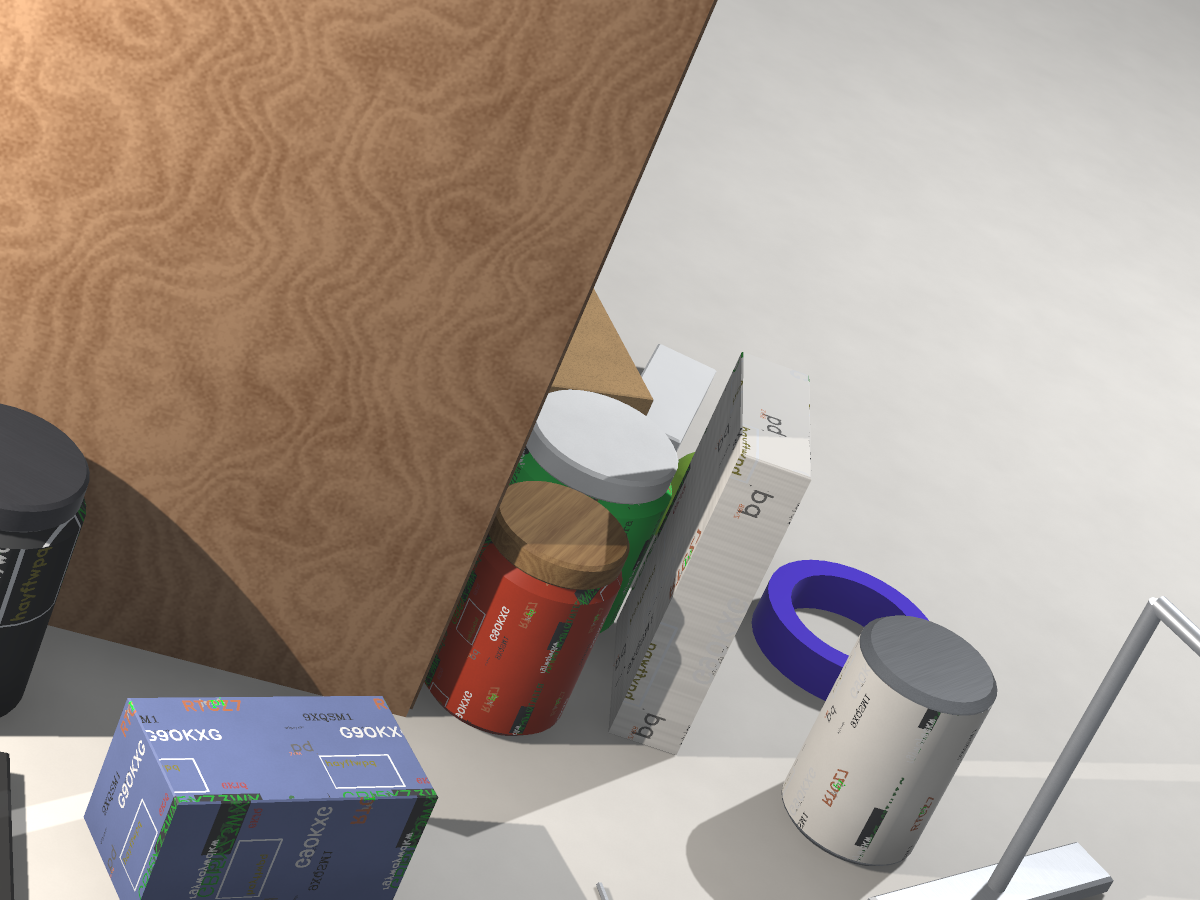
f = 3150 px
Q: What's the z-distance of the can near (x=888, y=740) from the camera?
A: 154 cm.
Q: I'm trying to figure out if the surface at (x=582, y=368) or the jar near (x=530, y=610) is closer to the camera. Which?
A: The jar near (x=530, y=610).
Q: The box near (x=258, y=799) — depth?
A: 134 cm.
